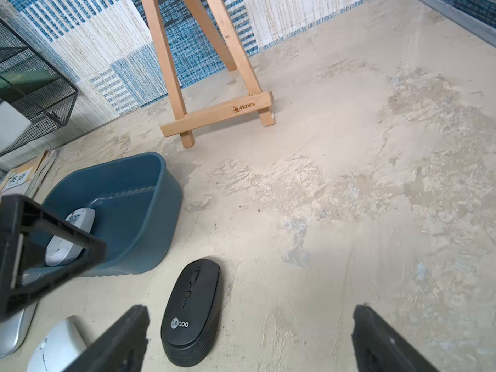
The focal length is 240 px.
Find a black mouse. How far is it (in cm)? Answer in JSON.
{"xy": [189, 328], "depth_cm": 23.6}
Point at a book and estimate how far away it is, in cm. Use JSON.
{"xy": [23, 179], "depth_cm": 61.7}
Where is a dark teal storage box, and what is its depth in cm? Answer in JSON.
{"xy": [130, 188], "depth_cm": 42.5}
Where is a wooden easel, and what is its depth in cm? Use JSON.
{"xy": [257, 101], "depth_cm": 35.4}
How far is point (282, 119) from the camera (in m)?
0.40
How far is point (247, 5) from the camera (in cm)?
51.3
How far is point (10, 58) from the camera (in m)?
0.51
